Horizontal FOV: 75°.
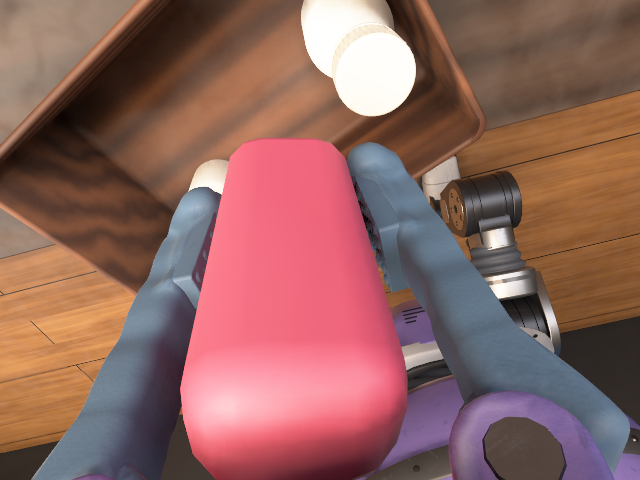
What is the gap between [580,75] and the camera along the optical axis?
11.49 inches

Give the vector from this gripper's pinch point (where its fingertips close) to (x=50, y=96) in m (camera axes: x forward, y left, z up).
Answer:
(0.045, 0.108, 0.051)

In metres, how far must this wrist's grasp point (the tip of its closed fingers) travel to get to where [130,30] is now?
0.122

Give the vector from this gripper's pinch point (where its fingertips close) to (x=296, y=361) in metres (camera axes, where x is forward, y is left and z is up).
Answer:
(-0.079, -0.006, -0.027)

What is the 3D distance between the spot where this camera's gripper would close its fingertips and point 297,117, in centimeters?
17.4

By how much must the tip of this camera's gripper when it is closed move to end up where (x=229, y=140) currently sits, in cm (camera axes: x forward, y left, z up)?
(16.3, 5.6, 6.1)

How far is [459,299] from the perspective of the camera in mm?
76

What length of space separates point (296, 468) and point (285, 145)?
3.08 inches

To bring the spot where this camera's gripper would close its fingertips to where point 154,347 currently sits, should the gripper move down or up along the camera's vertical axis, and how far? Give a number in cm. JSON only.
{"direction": "down", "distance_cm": 3.4}

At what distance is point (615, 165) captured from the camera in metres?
1.218

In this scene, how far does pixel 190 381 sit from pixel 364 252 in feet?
0.125

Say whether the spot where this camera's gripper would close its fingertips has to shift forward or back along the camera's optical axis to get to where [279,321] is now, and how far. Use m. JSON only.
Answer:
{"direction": "back", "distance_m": 0.074}

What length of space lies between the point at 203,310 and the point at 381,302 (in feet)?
0.096

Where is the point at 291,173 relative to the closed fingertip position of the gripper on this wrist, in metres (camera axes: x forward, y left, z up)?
(-0.036, -0.002, 0.005)

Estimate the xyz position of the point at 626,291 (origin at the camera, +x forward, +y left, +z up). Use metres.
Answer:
(1.553, -1.146, -0.193)

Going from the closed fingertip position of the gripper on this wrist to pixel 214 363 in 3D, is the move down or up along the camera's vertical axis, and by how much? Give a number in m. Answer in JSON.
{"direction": "down", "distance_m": 0.028}

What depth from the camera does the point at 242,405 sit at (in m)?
0.054

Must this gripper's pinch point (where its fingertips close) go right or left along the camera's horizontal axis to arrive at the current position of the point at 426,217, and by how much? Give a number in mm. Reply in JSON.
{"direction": "right", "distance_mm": 34}

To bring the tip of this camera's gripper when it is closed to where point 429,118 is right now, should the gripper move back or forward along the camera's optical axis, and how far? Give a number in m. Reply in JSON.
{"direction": "forward", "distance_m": 0.108}

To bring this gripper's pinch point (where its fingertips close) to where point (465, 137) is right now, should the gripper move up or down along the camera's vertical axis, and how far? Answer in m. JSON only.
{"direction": "up", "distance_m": 0.041}
